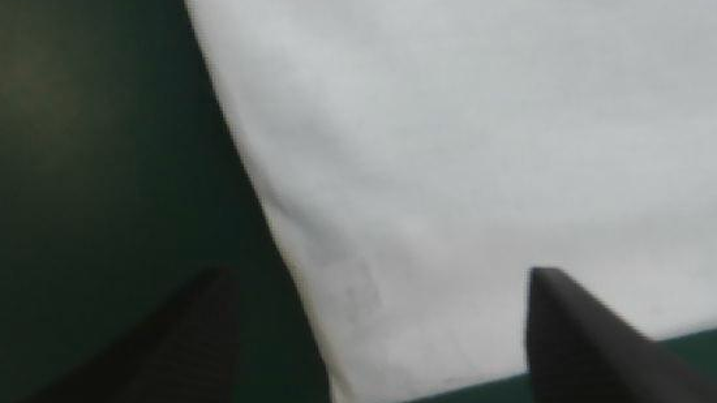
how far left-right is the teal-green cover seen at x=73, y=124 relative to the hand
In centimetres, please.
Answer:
7.3 centimetres left.
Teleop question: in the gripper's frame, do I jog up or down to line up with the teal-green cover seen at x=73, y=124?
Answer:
Up.
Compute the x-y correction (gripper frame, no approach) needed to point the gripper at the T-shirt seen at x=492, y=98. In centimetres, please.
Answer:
2.8 centimetres right and 2.4 centimetres up.
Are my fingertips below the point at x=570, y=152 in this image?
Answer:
Yes.
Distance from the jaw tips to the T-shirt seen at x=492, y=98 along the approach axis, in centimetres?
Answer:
5.8 centimetres.
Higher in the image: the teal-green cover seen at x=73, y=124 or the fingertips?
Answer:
The teal-green cover seen at x=73, y=124.
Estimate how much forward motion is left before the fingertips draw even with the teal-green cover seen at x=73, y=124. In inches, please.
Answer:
1.7 inches.
